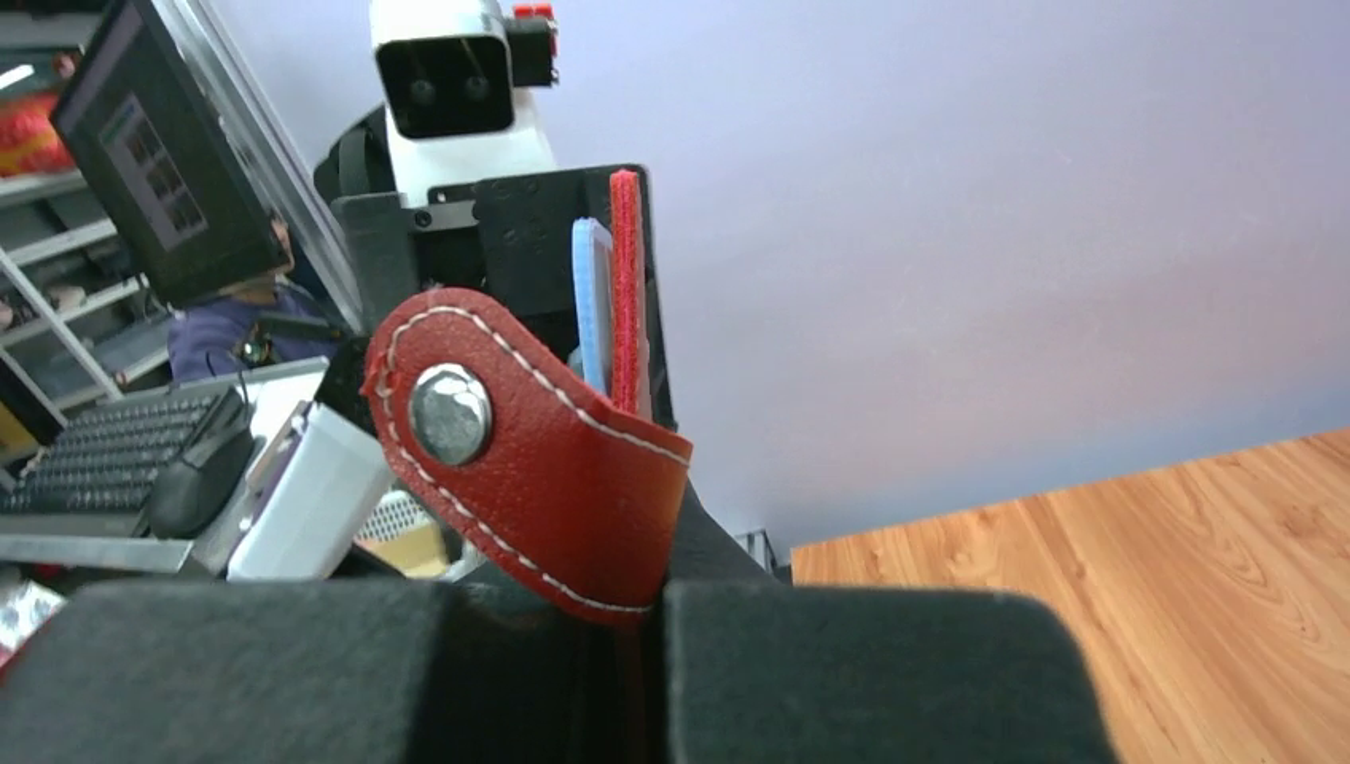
I'd like the real length of the leather near column 564, row 497, please. In mm, please. Tell me briefly. 40 mm or so.
